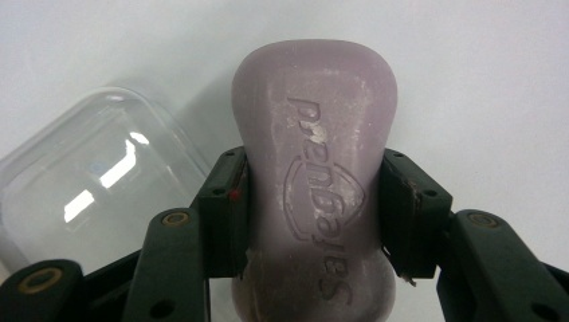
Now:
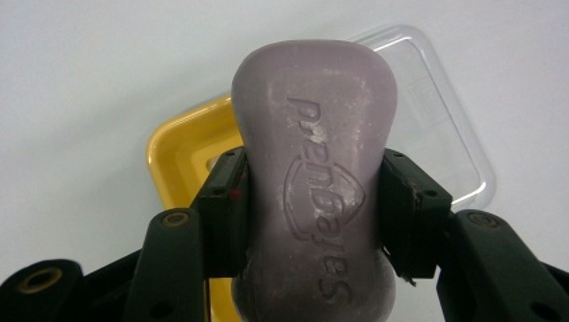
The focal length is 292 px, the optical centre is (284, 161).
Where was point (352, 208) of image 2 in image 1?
moved
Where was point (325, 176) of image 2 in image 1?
moved
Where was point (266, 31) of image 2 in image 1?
out of view
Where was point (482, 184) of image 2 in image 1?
hidden
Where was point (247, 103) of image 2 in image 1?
moved
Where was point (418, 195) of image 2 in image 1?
on the gripper
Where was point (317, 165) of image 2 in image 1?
moved
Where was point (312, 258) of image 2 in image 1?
moved
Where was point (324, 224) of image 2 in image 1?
moved
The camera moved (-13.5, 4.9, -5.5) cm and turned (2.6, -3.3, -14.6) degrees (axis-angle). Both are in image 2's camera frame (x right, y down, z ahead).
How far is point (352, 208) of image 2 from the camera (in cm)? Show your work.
In image 1: it moved, so can't triangulate
Depth by eye ≈ 8.1 cm
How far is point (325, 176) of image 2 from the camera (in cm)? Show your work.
In image 1: it moved, so can't triangulate
Depth by eye ≈ 8.1 cm
